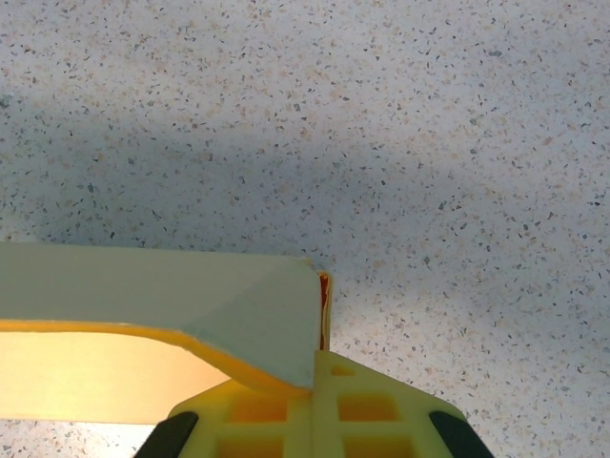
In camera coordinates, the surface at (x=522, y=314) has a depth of 7.9 inches.
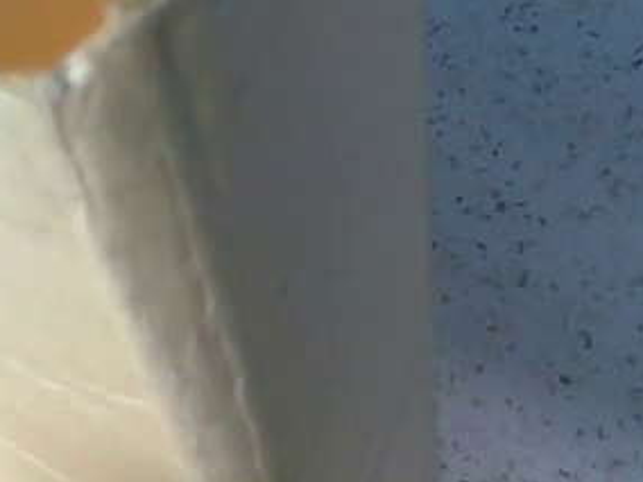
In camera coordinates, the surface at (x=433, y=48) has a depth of 10.2 inches.
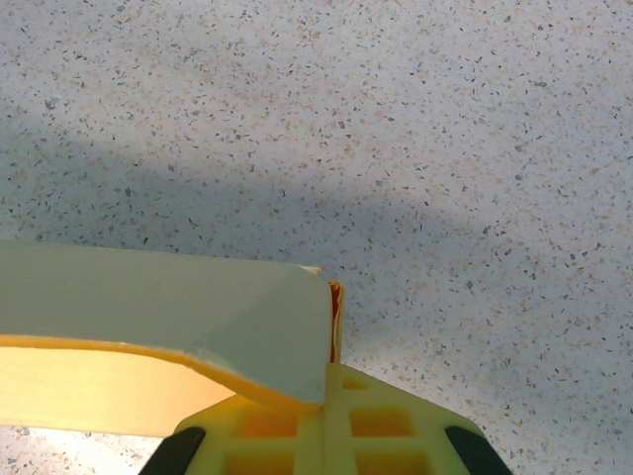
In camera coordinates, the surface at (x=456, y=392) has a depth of 7.5 inches.
